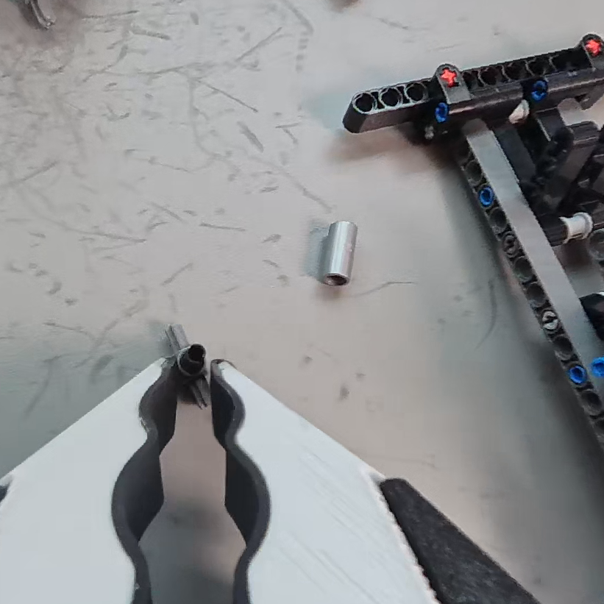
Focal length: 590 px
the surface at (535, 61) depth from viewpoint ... 20.7 cm
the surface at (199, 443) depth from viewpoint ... 14.8 cm
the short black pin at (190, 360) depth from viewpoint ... 14.7 cm
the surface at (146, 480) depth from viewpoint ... 9.5 cm
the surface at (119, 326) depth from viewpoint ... 15.3 cm
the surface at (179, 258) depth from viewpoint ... 16.5 cm
